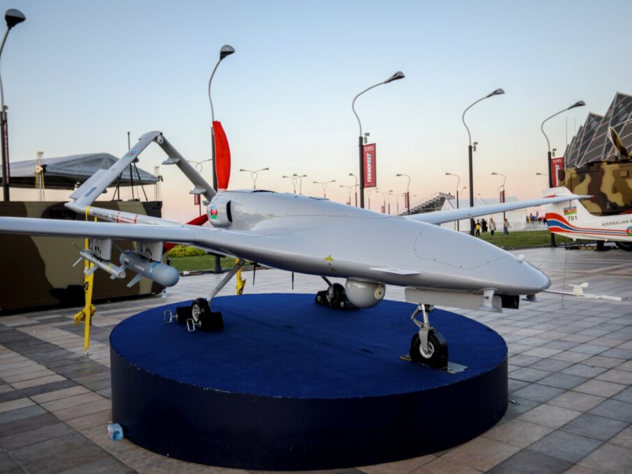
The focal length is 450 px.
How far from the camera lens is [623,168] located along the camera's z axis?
136 ft

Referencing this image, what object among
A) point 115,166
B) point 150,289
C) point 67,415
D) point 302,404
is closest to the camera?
point 302,404

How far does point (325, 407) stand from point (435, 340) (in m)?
2.26

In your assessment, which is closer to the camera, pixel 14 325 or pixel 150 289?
pixel 14 325

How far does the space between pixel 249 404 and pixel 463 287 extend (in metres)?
3.25

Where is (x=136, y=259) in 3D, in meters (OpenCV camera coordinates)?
(-4.15, 0.53, 10.45)

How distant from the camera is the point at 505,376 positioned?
24.4 feet

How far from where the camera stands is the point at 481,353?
7766mm

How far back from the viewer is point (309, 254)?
7531 mm

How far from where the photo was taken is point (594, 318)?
14791 millimetres

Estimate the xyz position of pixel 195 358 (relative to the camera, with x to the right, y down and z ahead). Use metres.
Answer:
(-2.02, 2.04, 7.54)

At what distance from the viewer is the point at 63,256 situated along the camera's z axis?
18.9 m

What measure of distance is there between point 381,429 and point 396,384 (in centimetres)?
68

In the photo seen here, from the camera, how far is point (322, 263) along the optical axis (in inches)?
290

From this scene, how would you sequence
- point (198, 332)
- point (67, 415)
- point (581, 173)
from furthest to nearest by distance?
point (581, 173)
point (198, 332)
point (67, 415)

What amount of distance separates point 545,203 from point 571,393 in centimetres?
707

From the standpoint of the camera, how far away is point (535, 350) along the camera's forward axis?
446 inches

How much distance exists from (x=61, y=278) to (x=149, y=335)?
40.0 feet

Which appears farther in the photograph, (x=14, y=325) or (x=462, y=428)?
(x=14, y=325)

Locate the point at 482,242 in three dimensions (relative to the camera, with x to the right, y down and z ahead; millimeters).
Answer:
(2479, 79, 6748)

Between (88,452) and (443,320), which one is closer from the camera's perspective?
(88,452)

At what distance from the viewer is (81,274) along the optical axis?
19116 mm

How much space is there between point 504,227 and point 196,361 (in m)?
69.0
